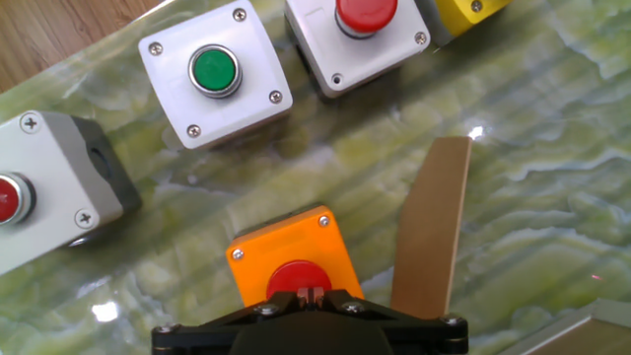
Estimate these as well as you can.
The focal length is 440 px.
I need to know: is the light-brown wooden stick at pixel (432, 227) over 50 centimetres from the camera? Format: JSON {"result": false}
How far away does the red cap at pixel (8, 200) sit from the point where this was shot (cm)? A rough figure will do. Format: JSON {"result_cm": 24}
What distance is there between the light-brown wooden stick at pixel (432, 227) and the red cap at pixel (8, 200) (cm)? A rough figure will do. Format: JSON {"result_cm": 24}
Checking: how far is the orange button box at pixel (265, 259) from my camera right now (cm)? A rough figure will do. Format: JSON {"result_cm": 28}
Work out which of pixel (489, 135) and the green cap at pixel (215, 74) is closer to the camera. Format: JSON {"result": "green cap at pixel (215, 74)"}
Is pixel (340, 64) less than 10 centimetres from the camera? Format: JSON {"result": false}
